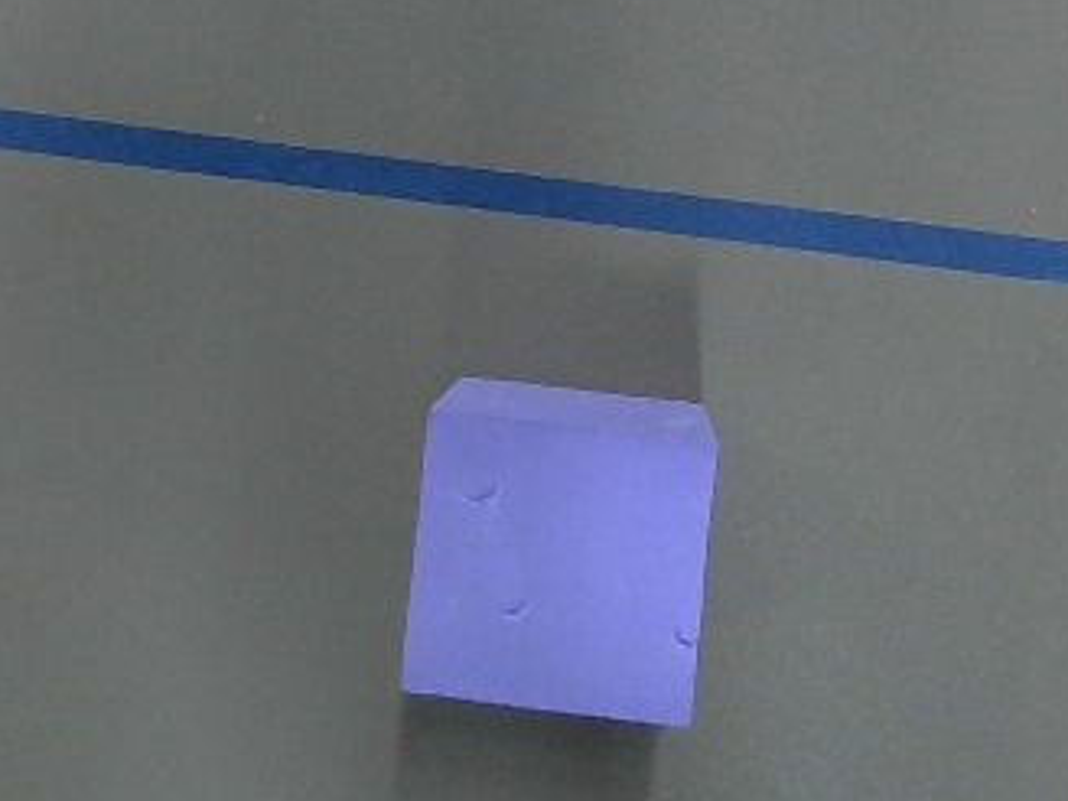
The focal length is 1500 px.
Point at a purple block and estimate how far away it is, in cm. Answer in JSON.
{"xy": [561, 542], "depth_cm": 31.3}
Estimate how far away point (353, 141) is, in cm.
37.5
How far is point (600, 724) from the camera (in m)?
0.37
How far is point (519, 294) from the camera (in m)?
0.37
